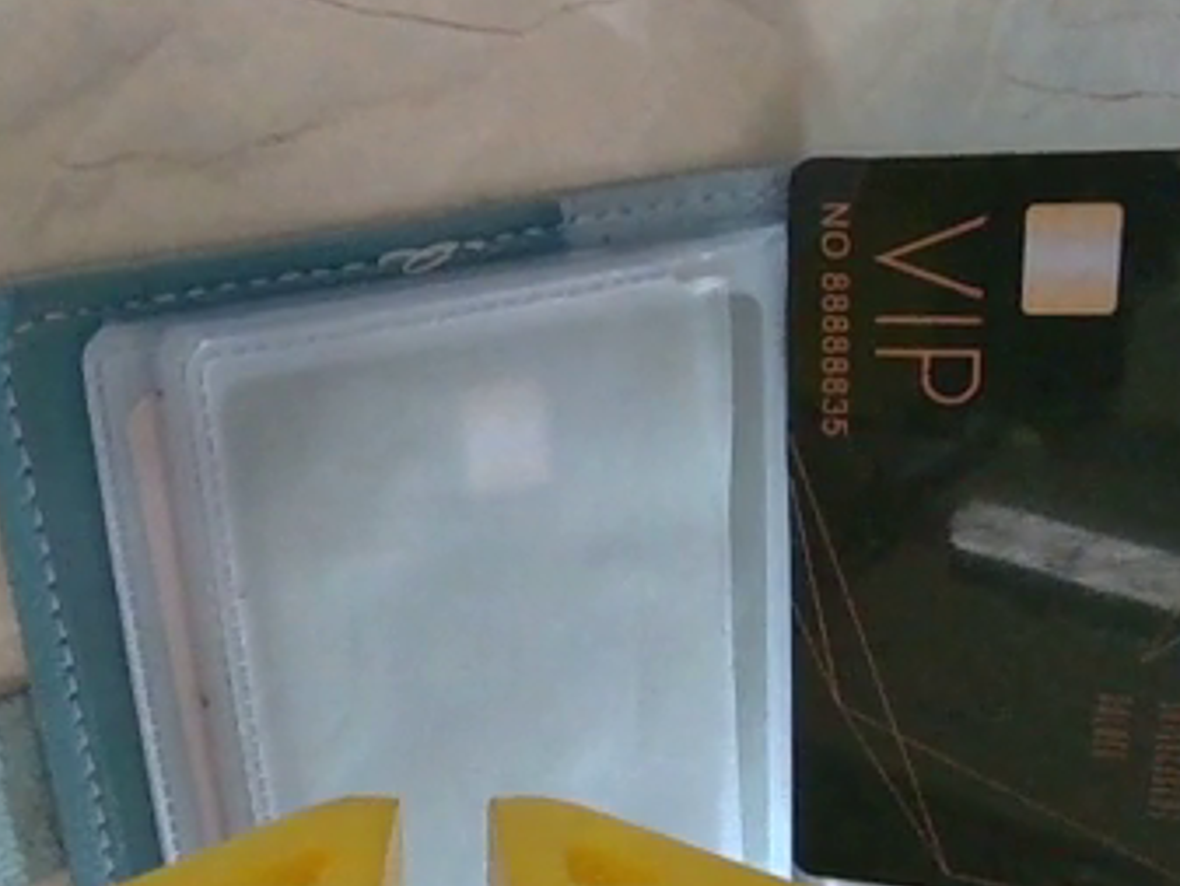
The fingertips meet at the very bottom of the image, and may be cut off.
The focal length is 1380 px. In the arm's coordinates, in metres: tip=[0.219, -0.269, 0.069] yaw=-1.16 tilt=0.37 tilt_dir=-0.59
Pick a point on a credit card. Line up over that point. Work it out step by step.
Credit card: at (1083, 541)
Going straight down, the gripper lands at: (298, 595)
Error right in the picture ~ 0.077 m
Error up in the picture ~ 0.002 m
Picture right, in the arm's axes = (cos(yaw), sin(yaw)) = (cos(-1.16), sin(-1.16)) = (0.399, -0.917)
Picture up, in the arm's axes = (-sin(yaw), cos(yaw)) = (0.917, 0.399)
Move = error right * picture right + error up * picture up = 0.077 * (0.399, -0.917) + 0.002 * (0.917, 0.399) = (0.033, -0.070) m
New position = tip + move = (0.219, -0.269) + (0.033, -0.070) = (0.252, -0.339) m
Distance to move = sqrt(0.033**2 + (-0.070)**2) = 0.077 m
Lined up before moving (within 0.02 m)? 0.077 >= 0.02, so no
